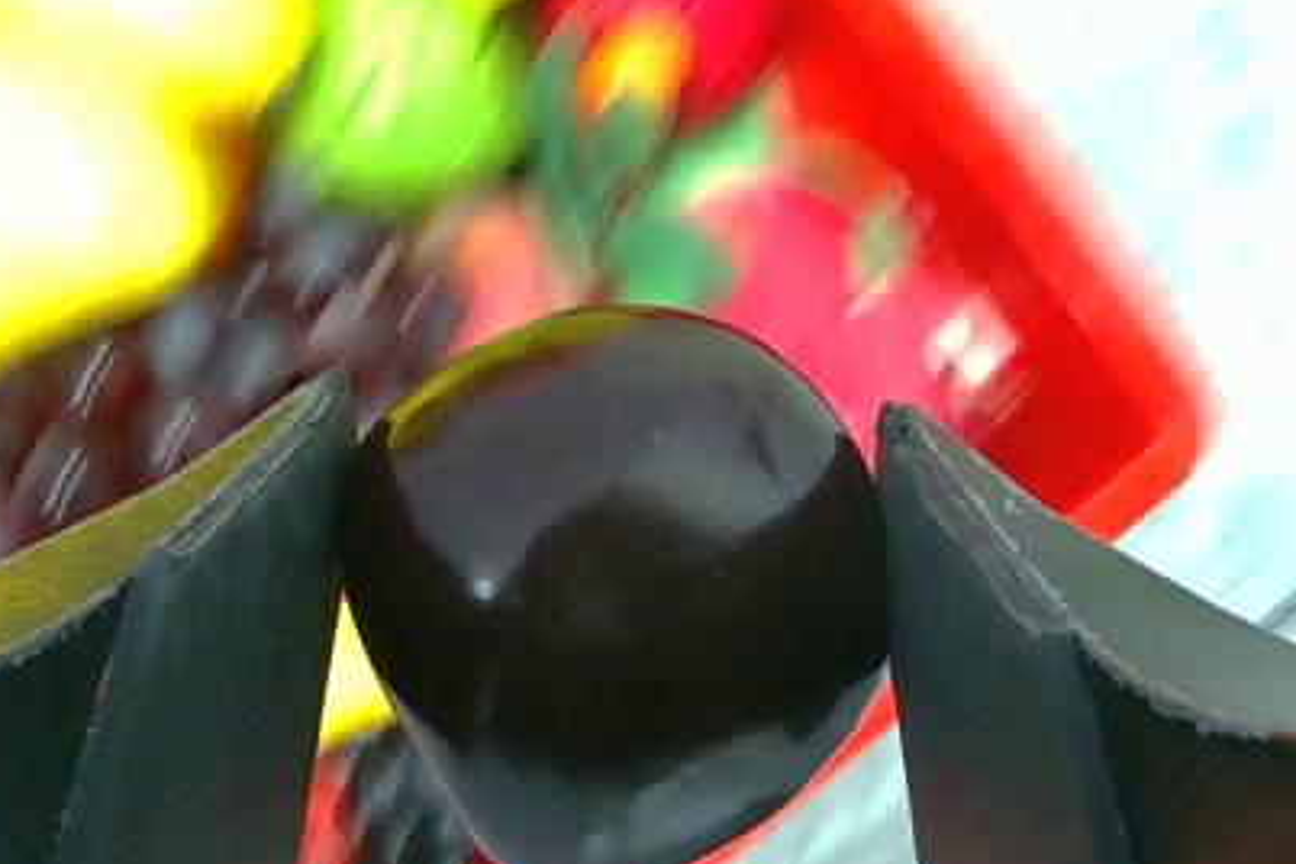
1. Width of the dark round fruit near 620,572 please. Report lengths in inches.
Roughly 2.2 in
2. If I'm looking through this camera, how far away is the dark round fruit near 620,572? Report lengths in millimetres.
Roughly 122 mm
